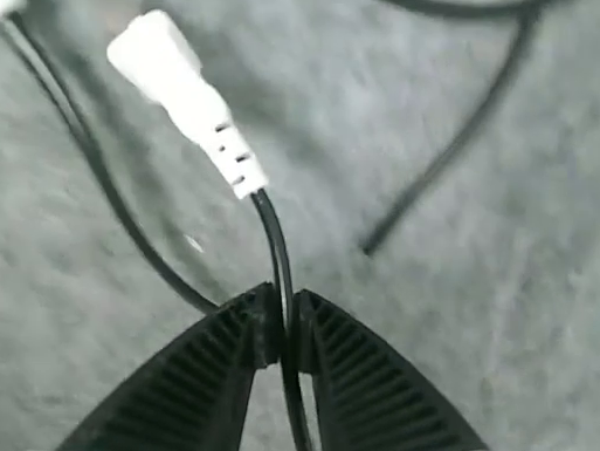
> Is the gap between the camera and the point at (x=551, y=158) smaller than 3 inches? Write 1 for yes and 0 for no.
0
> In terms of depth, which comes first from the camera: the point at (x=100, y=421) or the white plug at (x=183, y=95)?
The point at (x=100, y=421).
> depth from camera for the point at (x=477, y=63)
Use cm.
13.3 centimetres.
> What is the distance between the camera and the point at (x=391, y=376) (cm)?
9.6 centimetres.
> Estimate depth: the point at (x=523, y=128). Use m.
0.140 metres.
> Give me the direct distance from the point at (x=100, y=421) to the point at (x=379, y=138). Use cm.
9.3 centimetres.
